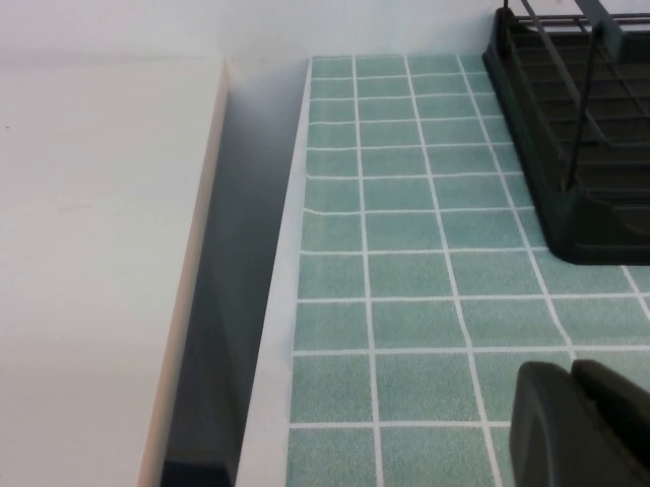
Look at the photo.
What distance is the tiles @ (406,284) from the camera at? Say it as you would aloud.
Thirty-seven centimetres
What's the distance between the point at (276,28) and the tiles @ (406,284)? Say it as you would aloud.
Thirty-seven centimetres
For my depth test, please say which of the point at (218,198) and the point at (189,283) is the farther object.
The point at (218,198)
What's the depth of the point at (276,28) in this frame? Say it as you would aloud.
Sixty-three centimetres
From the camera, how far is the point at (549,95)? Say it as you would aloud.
Forty-nine centimetres
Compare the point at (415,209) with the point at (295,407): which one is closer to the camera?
The point at (295,407)
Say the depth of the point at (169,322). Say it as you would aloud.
Thirty-seven centimetres
